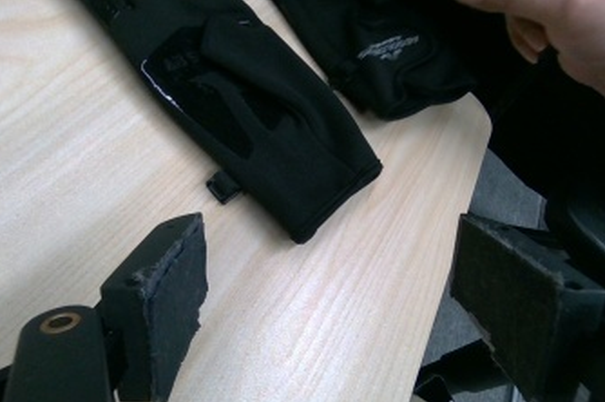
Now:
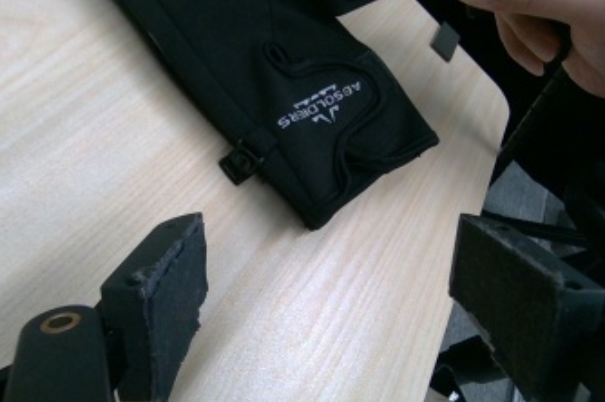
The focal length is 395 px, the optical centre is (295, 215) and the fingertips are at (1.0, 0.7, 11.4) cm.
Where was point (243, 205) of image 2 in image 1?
[232, 222]
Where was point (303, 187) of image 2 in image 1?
[286, 204]
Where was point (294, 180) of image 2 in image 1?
[278, 197]
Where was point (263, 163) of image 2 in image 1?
[246, 183]
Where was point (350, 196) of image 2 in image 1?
[328, 213]
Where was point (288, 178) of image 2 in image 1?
[272, 196]
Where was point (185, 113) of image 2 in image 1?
[172, 140]
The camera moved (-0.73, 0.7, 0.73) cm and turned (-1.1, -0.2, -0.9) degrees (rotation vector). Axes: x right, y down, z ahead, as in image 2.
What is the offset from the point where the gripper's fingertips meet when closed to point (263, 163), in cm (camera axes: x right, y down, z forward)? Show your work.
Match in image 1: (246, 183)
Lens distortion: small
With the camera's turn undone = (246, 183) rotated by (1.1, 0.2, 0.9) degrees = (248, 175)
Disparity in x = 248 - 263 = -15 px
Pixels from centre = 248 - 295 = -47 px
Depth = (focal length * move right - pixels from centre * move ahead) / disparity = (395 * (-0.73) - (-47) * 0.73) / (-15) = (-288.35 - (-34.31)) / (-15) = -254.04 / (-15) = 16.9 cm
Right of the camera = (x - centre x) * depth / focal length = (263 - 295) * 16.9 / 395 = -1.4 cm
Down from the camera = (y - centre y) * depth / focal length = (163 - 215) * 16.9 / 395 = -2.2 cm
From the fingertips = (right, down, depth) - fingertips = (-1.4, -2.2, 16.9) - (1.0, 0.7, 11.4) = (-2.4, -2.9, 5.5) cm
Would the fingertips close on that exact spot? no
